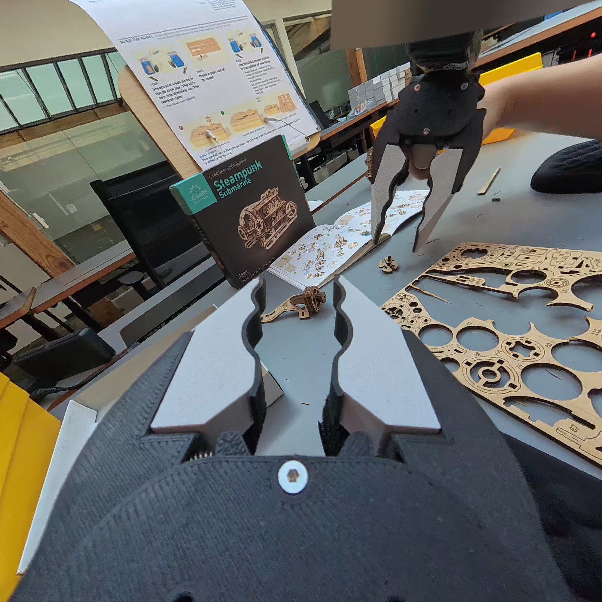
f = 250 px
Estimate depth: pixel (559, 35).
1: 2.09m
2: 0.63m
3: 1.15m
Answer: 3
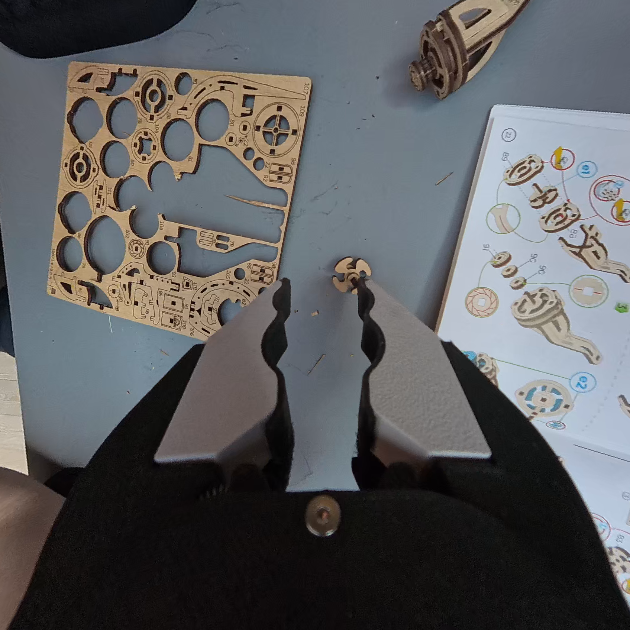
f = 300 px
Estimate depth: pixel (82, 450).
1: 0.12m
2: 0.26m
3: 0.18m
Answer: 2
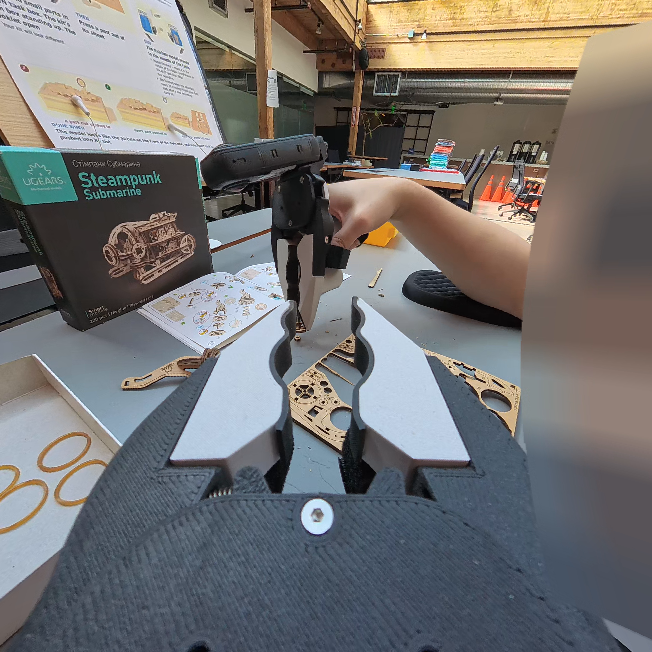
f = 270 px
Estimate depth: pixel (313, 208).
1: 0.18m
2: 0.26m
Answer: 2
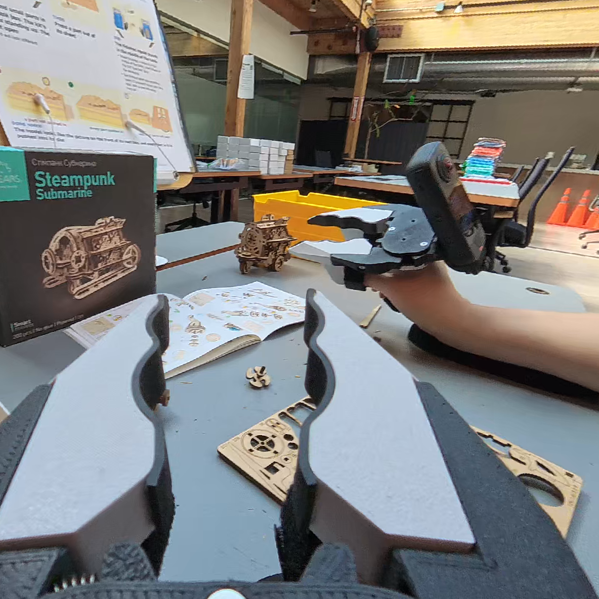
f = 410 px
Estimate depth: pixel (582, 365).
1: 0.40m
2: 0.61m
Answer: 1
